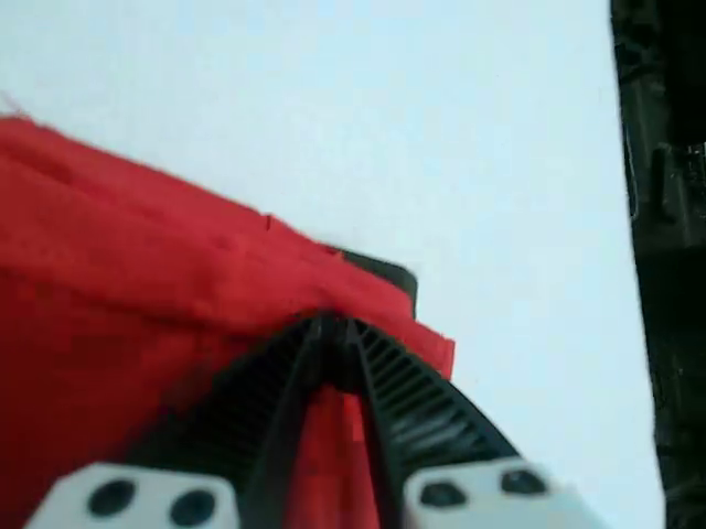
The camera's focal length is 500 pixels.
Range to the spot at pixel <376, 185>, in centimetres? Format: JSON

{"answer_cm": 20.1}

Is it more than 300 centimeters from the camera to the spot at pixel <671, 332>? Format: JSON

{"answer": false}

From where this photo was taken, how far away is the spot at pixel <248, 65>, in centimetres? Format: JSON

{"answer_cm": 18.1}

Of the spot at pixel <507, 38> and the spot at pixel <252, 237>, which lies nearer to the camera? Format: JSON

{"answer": "spot at pixel <252, 237>"}

Between the spot at pixel <248, 65> and the spot at pixel <498, 160>, what's the distance, in centimetres? Format: JSON

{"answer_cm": 13.2}

